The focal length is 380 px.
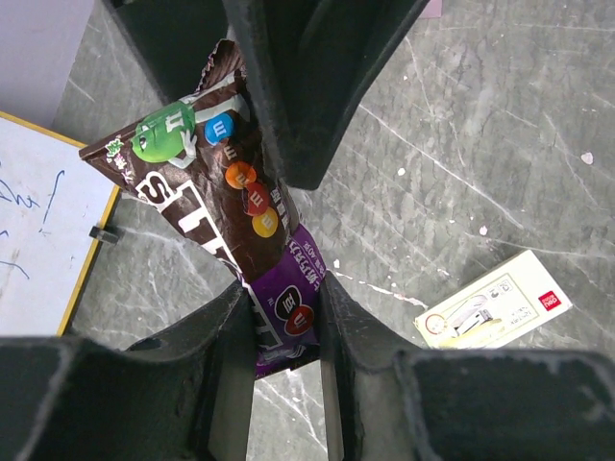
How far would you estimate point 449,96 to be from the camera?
367 mm

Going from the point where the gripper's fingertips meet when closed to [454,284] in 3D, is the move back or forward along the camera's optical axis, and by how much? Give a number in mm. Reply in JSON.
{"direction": "forward", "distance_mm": 200}

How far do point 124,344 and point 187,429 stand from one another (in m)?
0.448

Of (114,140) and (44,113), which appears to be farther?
(44,113)

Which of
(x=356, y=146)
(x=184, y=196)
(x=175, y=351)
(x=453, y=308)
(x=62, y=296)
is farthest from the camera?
(x=62, y=296)

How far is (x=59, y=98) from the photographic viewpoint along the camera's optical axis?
0.528 metres

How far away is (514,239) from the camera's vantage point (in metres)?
0.338

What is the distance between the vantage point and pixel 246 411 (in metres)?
0.109

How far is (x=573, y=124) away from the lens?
332mm

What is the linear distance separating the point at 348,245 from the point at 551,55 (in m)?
0.258

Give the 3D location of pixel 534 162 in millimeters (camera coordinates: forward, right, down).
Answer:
(339, 207, -64)

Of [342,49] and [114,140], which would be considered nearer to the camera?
[342,49]

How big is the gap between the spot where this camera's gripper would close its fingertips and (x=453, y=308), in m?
0.210

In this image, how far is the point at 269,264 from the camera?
113 millimetres

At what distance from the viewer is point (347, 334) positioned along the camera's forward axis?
83 mm

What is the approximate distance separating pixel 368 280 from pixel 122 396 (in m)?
0.340

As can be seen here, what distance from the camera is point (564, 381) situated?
32mm

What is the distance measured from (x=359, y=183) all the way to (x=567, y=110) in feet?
0.645

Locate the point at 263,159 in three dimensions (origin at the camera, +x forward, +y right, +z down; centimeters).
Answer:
(10.8, -1.2, -2.1)

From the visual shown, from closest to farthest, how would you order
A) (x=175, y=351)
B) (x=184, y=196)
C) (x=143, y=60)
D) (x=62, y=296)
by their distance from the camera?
(x=175, y=351)
(x=184, y=196)
(x=143, y=60)
(x=62, y=296)

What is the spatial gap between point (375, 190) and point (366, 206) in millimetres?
18

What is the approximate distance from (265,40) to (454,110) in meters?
0.337

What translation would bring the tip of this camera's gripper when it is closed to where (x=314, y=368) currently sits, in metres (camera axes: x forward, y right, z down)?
(0.230, 0.007, 0.118)

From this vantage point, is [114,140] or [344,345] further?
[114,140]

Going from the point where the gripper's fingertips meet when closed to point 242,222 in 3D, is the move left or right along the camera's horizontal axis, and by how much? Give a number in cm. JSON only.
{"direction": "left", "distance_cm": 1.9}

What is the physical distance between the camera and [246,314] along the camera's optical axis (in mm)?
108

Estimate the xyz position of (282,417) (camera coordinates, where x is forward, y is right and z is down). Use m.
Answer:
(0.385, -0.024, 0.190)
